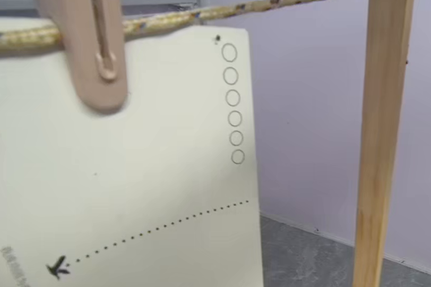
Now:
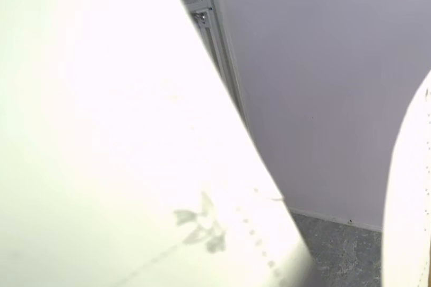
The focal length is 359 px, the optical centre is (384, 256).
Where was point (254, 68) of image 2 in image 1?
hidden
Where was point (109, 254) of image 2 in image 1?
out of view
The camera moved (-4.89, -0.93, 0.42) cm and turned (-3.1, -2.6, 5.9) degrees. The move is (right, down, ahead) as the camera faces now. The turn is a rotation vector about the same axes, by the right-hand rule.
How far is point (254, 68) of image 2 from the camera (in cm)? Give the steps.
In image 1: hidden, so can't triangulate
Depth by eye ≈ 70.3 cm
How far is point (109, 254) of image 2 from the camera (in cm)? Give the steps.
In image 1: out of view, so can't triangulate
Depth by eye ≈ 5.2 cm
